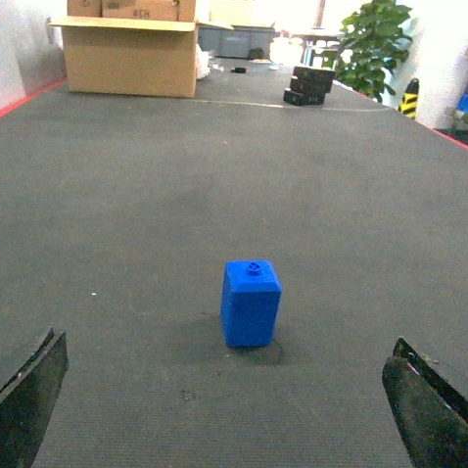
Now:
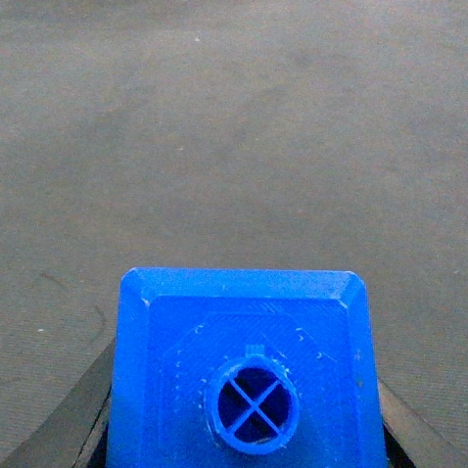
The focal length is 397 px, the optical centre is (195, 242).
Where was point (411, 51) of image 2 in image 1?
[395, 156]
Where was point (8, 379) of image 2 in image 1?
[225, 395]
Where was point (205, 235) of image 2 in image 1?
[324, 279]
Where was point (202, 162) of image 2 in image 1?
[286, 228]
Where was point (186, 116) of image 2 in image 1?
[251, 195]
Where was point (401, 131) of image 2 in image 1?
[423, 208]
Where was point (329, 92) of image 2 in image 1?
[353, 182]
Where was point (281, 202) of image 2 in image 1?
[367, 255]
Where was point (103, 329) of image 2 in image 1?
[286, 350]
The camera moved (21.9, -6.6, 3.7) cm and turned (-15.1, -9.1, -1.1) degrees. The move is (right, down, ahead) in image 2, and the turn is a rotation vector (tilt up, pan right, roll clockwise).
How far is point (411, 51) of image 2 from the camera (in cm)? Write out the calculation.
Match in image 1: (395, 156)
Lens distortion: small
Corrected for the turn = (395, 156) rotated by (15.1, 9.1, 1.1) degrees = (513, 25)
Shift in x = 513 - 411 = 102 px
Pixels from centre = 513 - 195 = 318 px
Depth = (focal length * move right - pixels from centre * move ahead) / shift = (397 * 21.9 - 318 * 3.7) / 102 = (8694.3 - 1176.6) / 102 = 7517.7 / 102 = 73.7 cm
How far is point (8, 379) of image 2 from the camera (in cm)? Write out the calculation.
Match in image 1: (225, 395)
Lens distortion: small
Corrected for the turn = (225, 395) rotated by (15.1, 9.1, 1.1) degrees = (284, 287)
Shift in x = 284 - 8 = 276 px
Pixels from centre = 284 - 195 = 89 px
Depth = (focal length * move right - pixels from centre * move ahead) / shift = (397 * 21.9 - 89 * 3.7) / 276 = (8694.3 - 329.3) / 276 = 8365 / 276 = 30.3 cm
